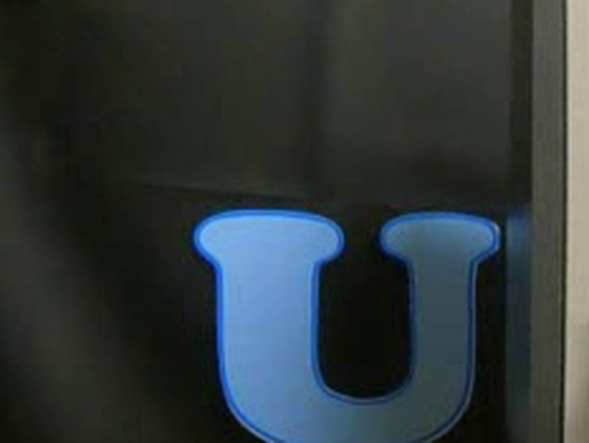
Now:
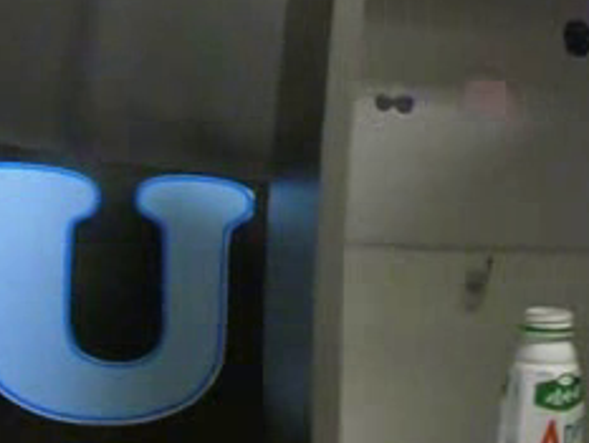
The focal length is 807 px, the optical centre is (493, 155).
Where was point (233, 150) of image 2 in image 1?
[477, 185]
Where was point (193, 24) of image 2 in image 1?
[426, 61]
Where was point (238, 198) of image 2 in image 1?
[484, 232]
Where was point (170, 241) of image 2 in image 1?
[416, 278]
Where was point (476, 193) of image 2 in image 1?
out of view
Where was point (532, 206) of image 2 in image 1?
out of view
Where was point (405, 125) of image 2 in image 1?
out of view
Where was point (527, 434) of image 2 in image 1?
out of view
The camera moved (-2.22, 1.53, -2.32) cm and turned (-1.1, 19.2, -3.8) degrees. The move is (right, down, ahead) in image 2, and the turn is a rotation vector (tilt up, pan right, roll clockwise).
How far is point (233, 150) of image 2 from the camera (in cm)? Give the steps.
Match in image 1: (477, 185)
Lens distortion: too large to triangulate
Depth ≈ 82.2 cm
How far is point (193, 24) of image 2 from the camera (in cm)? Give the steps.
Match in image 1: (426, 61)
Lens distortion: too large to triangulate
Depth ≈ 81.7 cm
